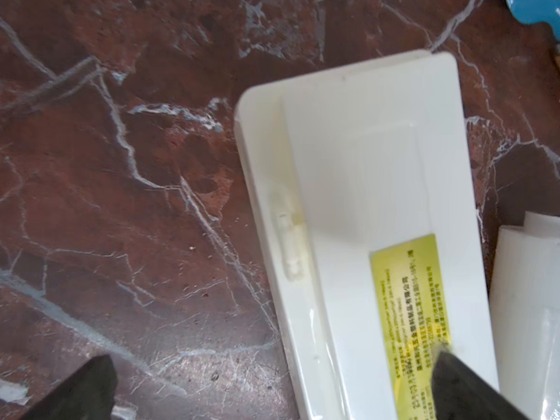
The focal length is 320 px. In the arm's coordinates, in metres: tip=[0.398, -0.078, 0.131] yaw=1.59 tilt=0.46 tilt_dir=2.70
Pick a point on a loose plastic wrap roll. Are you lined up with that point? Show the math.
Loose plastic wrap roll: at (557, 312)
Where the gripper would land: (232, 261)
Offset right in the picture ≈ 0.192 m
Offset up in the picture ≈ -0.026 m
Picture right, in the arm's axes = (cos(yaw), sin(yaw)) = (cos(1.59), sin(1.59)) = (-0.019, 1.000)
Picture up, in the arm's axes = (-sin(yaw), cos(yaw)) = (-1.000, -0.019)
Move = offset right × picture right + offset up × picture up = 0.192 × (-0.019, 1.000) + (-0.026) × (-1.000, -0.019) = (0.022, 0.192) m
New position = tip + move = (0.398, -0.078) + (0.022, 0.192) = (0.420, 0.114) m
Length of the move = √(0.022² + 0.192²) = 0.193 m
Lined up (within 0.02 m)? 0.193 ≥ 0.02, so no
